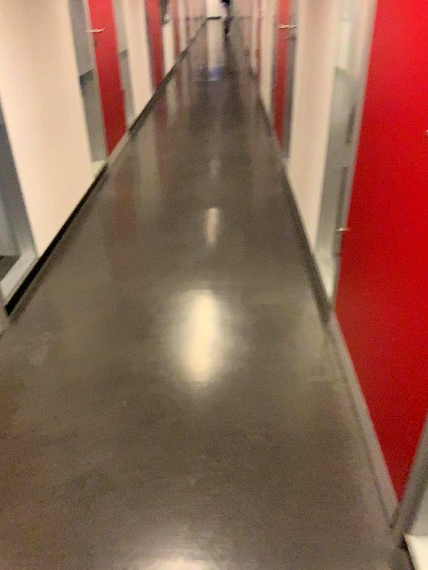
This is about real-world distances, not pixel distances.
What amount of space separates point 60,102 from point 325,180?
6.31 feet

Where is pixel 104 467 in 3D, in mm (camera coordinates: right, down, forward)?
(-352, 615, 1547)

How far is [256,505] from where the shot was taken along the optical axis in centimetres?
143

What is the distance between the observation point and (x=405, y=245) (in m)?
1.15

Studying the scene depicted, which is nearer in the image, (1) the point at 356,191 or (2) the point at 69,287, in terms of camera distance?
(1) the point at 356,191

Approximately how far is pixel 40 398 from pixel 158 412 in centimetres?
46

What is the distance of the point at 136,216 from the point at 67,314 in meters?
1.20

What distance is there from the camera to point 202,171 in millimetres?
4145

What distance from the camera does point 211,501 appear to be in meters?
1.44

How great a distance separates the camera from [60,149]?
3.04 metres

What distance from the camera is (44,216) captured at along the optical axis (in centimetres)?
275

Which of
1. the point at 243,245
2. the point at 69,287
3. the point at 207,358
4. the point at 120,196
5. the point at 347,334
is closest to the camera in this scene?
the point at 347,334

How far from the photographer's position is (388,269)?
1.29 m

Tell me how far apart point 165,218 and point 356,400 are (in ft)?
6.67

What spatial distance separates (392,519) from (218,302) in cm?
129

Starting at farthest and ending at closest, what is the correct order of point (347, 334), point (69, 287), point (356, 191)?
point (69, 287) > point (347, 334) > point (356, 191)

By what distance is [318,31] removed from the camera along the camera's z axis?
2.20m

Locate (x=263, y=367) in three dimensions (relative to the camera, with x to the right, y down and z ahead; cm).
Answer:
(21, 37, 196)

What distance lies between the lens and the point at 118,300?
2.41 meters

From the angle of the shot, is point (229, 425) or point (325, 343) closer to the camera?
point (229, 425)

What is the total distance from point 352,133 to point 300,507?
4.09 ft

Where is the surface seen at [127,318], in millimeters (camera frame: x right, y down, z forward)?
(-411, 189, 2271)
